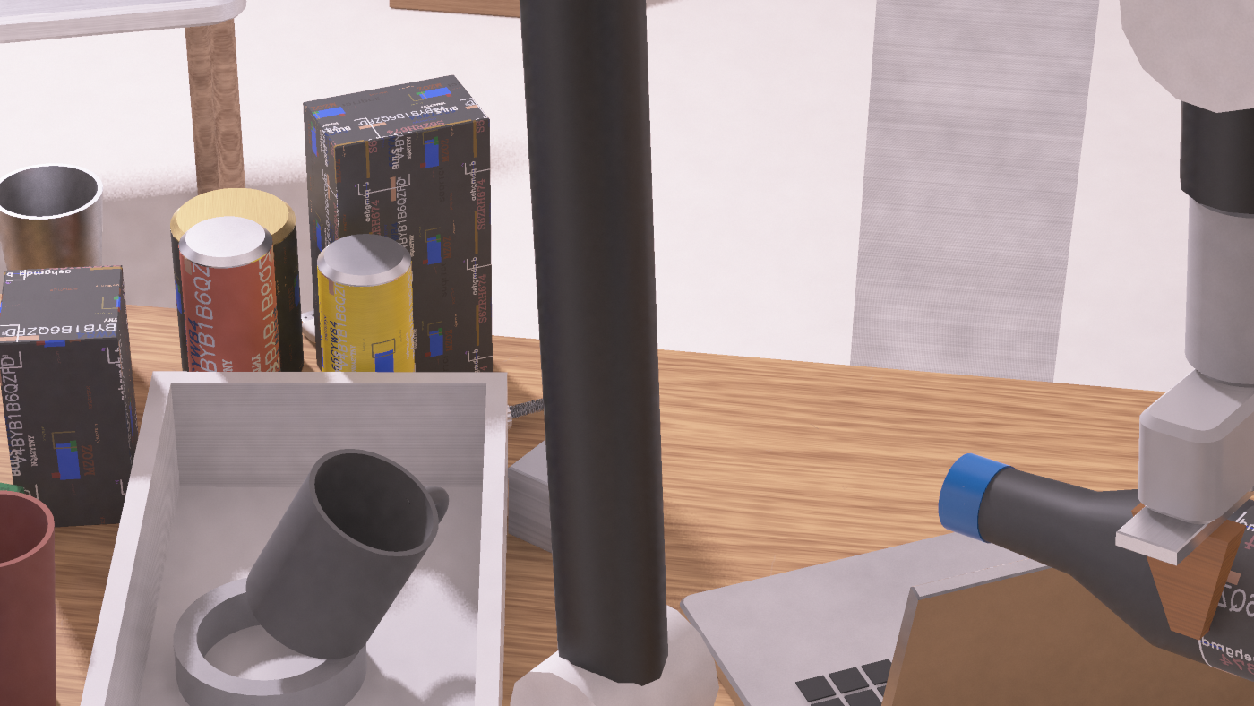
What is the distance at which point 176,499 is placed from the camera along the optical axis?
5.234ft

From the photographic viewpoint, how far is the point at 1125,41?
385.7 centimetres

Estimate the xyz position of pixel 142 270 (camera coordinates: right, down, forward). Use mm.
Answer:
(-574, -98, 3315)

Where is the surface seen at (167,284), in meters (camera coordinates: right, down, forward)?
(-0.540, -0.081, 3.289)

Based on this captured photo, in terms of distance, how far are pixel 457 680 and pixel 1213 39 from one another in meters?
0.72

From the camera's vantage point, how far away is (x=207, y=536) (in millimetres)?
1569

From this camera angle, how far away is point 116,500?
1.57 meters

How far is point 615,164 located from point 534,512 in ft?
1.67

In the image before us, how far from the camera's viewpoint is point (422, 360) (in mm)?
1678

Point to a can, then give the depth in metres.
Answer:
[229,297], 1.579 metres

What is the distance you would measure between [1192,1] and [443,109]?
32.12 inches

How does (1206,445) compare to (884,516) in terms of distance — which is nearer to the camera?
(1206,445)

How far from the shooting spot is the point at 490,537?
1.45 metres

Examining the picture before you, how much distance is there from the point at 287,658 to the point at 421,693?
0.256 ft

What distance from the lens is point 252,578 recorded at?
4.717ft

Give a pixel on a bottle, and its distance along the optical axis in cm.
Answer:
(1092, 554), 98.8 cm

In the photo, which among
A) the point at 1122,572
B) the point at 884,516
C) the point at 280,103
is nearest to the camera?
the point at 1122,572

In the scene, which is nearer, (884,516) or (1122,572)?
(1122,572)

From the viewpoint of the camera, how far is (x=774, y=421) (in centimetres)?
167.9
